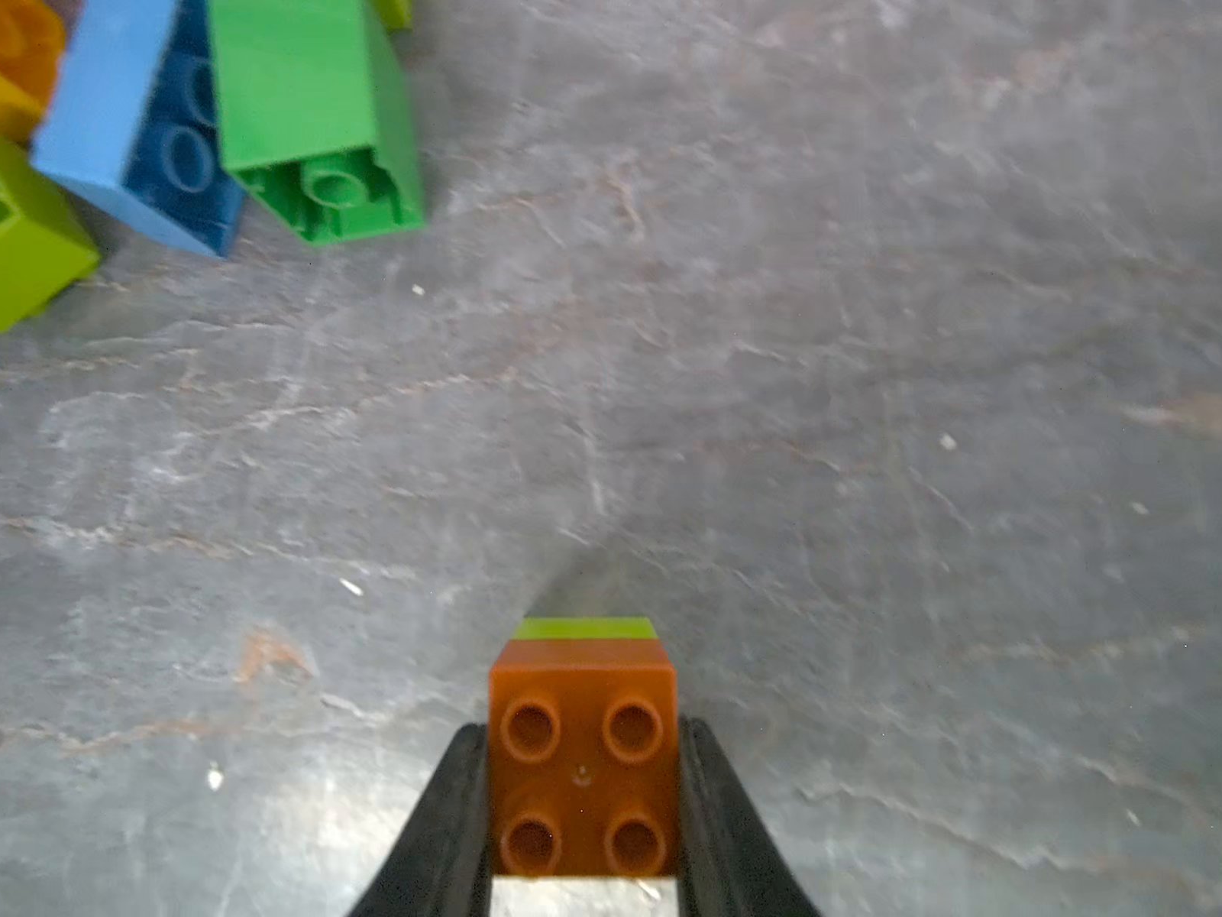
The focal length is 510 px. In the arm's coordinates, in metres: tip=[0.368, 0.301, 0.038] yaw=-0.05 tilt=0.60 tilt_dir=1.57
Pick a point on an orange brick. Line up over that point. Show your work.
Orange brick: pixel (582, 782)
Spot straight below the gripper: (583, 749)
Gap right in the image ≈ 0.000 m
Gap up in the image ≈ 0.001 m
Image right, in the arm's axes = (cos(yaw), sin(yaw)) = (cos(-0.05), sin(-0.05)) = (0.999, -0.050)
Image up, in the arm's axes = (-sin(yaw), cos(yaw)) = (0.050, 0.999)
Move = gap right * image right + gap up * image up = 0.000 * (0.999, -0.050) + 0.001 * (0.050, 0.999) = (0.000, 0.001) m
Goal = tip + move = (0.368, 0.301) + (0.000, 0.001) = (0.368, 0.302) m
Length of the move = sqrt(0.000^2 + 0.001^2) = 0.001 m
Lined up to begin with (within 0.02 m)? 0.001 < 0.02, so yes
